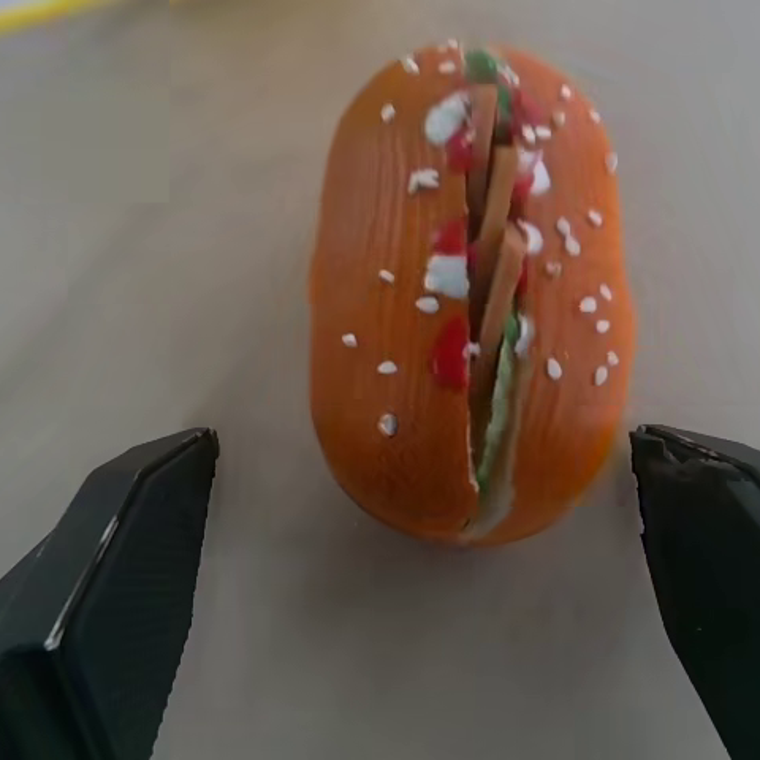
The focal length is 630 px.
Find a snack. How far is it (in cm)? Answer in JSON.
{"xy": [469, 288], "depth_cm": 8.0}
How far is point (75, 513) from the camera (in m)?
0.068
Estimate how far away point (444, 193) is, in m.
0.081
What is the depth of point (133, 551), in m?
0.068
